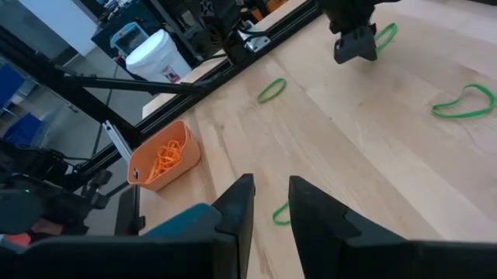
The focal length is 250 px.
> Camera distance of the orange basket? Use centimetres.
about 54.8 centimetres
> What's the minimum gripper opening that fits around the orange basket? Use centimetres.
about 16.0 centimetres
